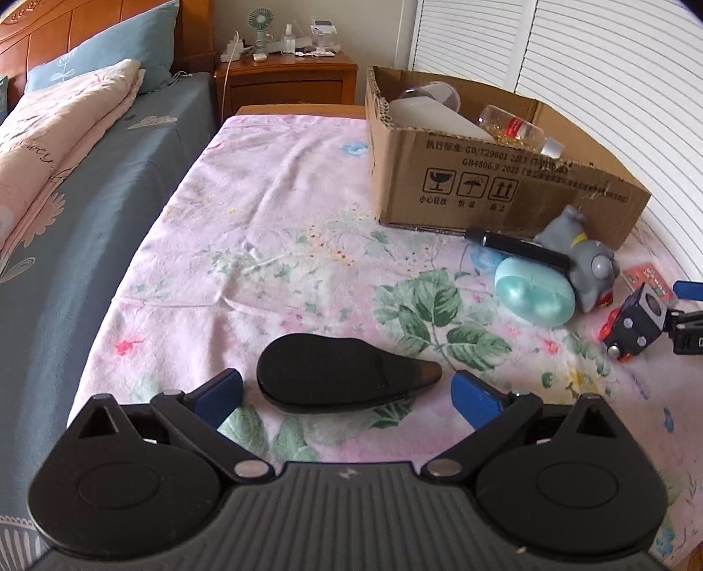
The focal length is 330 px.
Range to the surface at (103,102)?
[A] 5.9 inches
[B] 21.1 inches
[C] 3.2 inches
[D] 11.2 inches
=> B
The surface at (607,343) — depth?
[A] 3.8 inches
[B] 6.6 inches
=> B
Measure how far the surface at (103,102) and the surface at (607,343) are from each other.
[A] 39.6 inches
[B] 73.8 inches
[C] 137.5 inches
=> A
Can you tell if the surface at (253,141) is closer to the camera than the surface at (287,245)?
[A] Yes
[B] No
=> B
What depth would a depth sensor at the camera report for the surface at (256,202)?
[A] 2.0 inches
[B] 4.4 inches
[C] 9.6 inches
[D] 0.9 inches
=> C
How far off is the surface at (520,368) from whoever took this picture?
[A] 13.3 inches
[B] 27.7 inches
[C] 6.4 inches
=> C
